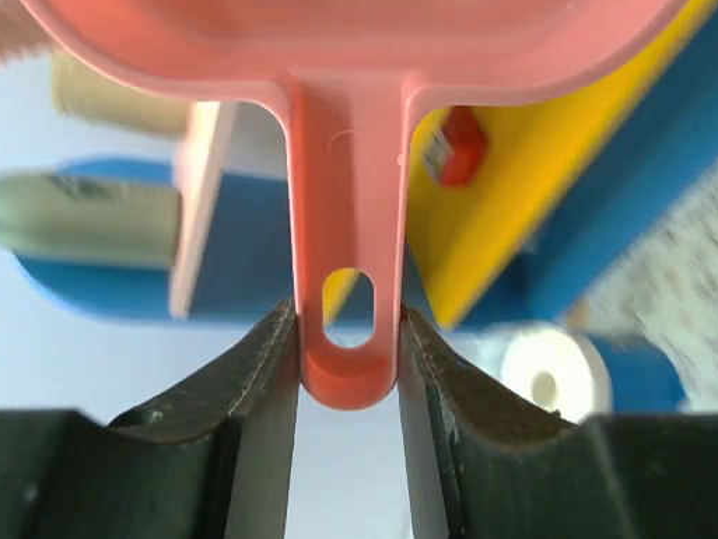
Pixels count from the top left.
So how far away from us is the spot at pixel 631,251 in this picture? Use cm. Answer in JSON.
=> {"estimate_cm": 52.4}
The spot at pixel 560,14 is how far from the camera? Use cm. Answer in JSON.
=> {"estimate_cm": 13.3}
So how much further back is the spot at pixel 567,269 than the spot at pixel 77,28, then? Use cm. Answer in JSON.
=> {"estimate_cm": 47.8}
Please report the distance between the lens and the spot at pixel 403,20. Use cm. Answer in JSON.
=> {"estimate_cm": 13.4}
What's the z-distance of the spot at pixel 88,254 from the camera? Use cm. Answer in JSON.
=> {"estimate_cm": 41.7}
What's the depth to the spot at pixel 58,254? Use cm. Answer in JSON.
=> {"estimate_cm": 41.2}
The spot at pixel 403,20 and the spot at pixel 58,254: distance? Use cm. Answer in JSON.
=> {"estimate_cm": 37.0}
